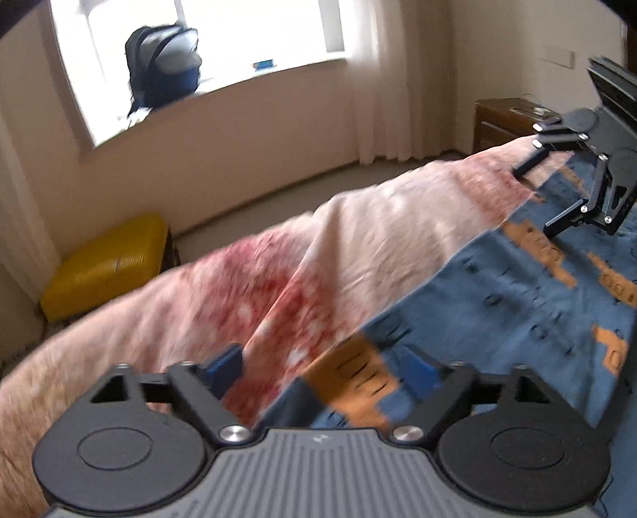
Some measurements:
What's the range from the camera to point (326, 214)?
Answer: Roughly 262 mm from the viewpoint.
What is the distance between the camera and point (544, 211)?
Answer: Looks like 248 mm.
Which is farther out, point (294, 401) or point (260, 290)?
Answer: It would be point (260, 290).
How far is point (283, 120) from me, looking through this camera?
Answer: Around 1261 mm.
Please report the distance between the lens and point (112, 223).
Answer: It's roughly 1112 mm from the lens.
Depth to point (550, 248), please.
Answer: 222 mm from the camera.
